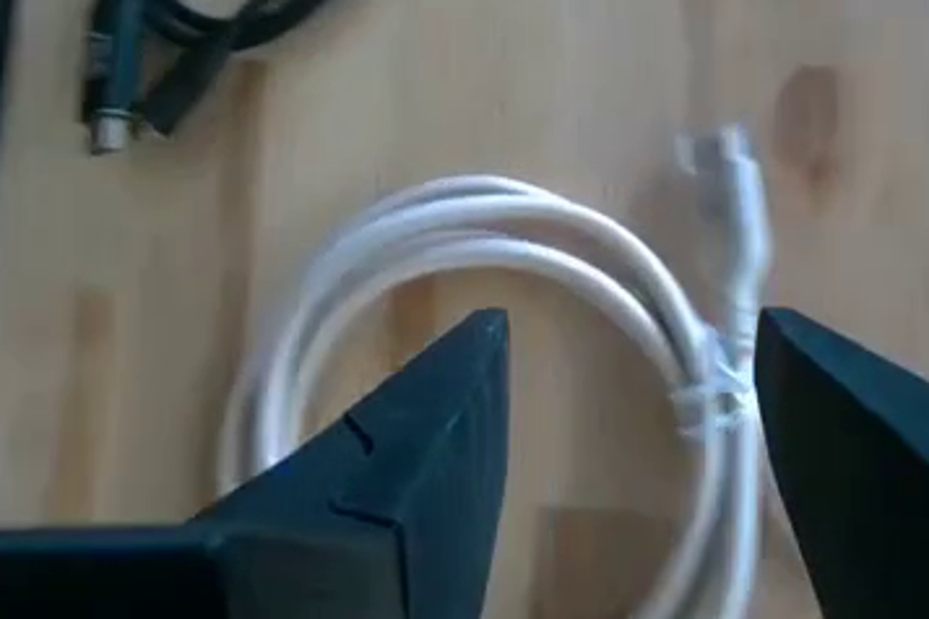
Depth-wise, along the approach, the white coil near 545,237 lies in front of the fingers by 11.4 centimeters.
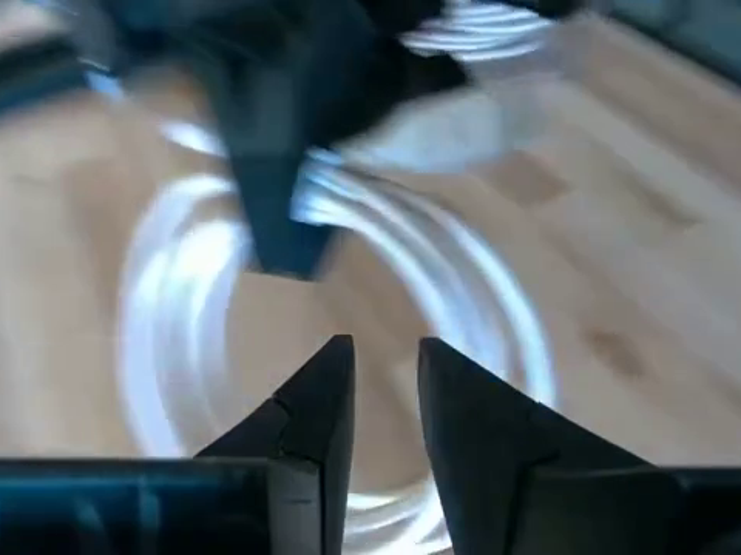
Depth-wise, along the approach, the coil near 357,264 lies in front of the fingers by 19.1 centimeters.
